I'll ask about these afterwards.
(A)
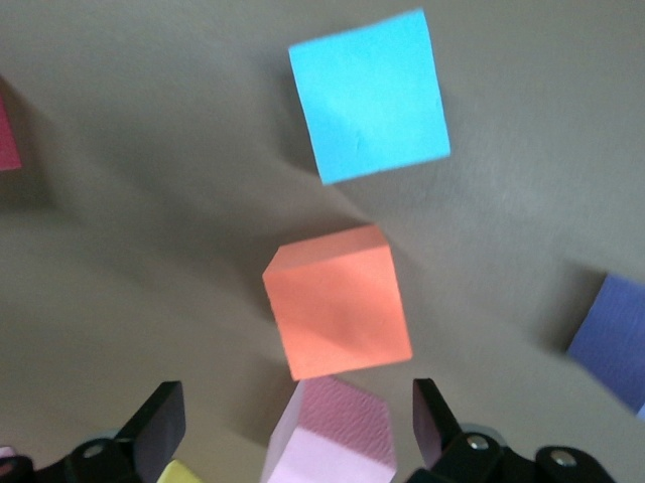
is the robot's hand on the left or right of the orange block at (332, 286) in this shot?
left
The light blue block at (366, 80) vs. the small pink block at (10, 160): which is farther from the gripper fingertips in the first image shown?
the small pink block
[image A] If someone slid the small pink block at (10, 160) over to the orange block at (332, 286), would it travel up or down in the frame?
down
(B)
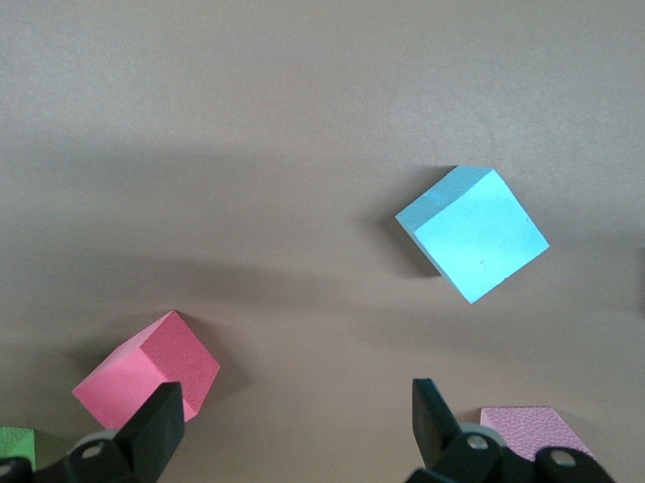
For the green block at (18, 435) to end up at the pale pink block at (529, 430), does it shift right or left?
right
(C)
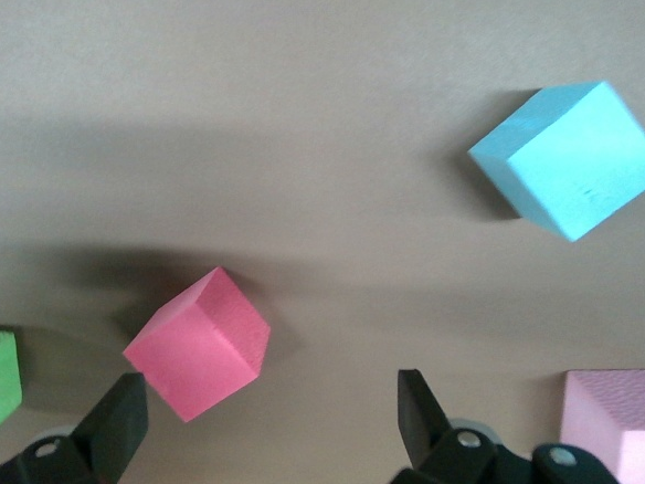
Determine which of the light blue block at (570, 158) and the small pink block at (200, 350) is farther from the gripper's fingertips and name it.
the light blue block
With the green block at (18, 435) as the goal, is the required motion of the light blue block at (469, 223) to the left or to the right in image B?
left
